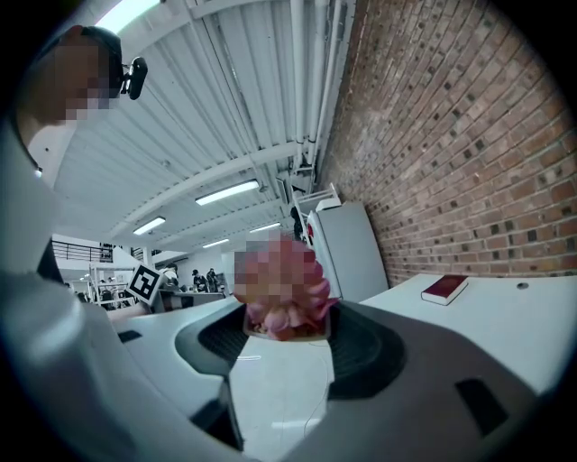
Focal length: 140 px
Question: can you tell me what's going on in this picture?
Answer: a gripper is holding a small pot with a pink, petal-like plant over a white surface, in a big room with a brick wall and a person at the left edge.

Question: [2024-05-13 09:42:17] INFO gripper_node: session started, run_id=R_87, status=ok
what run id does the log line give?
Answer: R_87

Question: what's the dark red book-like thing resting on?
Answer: a white table

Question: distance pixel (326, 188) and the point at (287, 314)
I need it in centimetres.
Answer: About 254.8 centimeters

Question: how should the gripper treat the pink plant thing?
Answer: hold it gently by its pot and keep it upright so the petals don't get crushed.

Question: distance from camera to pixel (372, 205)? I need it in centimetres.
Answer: About 122.7 centimeters

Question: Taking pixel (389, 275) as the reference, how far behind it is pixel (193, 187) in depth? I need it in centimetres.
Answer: About 86.0 centimeters

